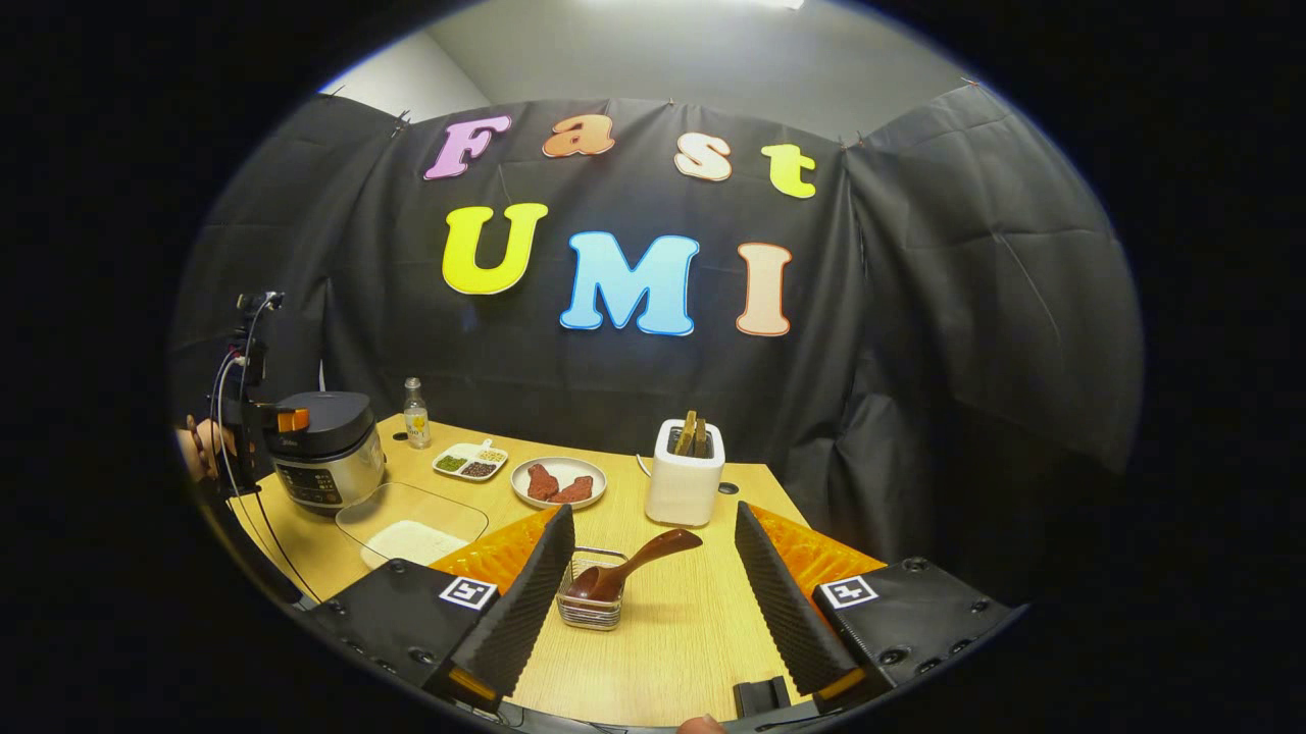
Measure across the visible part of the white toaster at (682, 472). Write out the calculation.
True size ≈ 11.3 cm
Edge pixels: (651, 468), (719, 478)
Apparent size = √((719 - 651)² + (478 - 468)²) = 69 px
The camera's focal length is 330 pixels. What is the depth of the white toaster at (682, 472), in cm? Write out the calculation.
Depth = focal length · true size / apparent size = 330 · 11.3 / 69 = 54.0 cm
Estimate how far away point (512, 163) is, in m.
0.71
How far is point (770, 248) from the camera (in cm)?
84.3
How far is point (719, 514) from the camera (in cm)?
57.3
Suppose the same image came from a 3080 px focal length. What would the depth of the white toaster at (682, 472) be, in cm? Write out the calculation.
Depth = focal length · true size / apparent size = 3080 · 11.3 / 69 = 504.4 cm
